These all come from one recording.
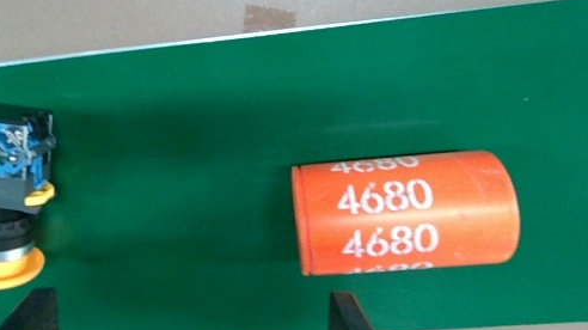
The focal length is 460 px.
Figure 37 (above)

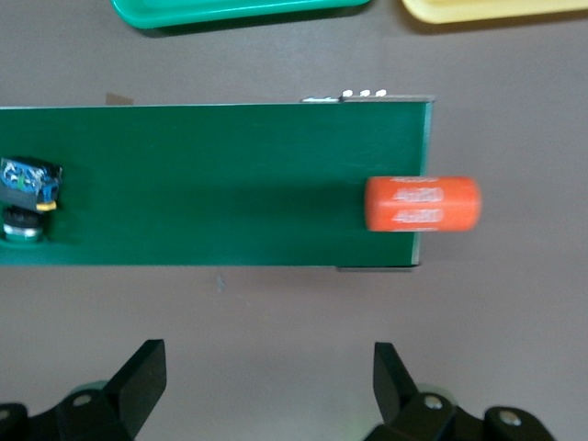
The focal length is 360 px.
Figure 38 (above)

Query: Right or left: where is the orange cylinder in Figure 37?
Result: right
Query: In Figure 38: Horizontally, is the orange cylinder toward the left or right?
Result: right
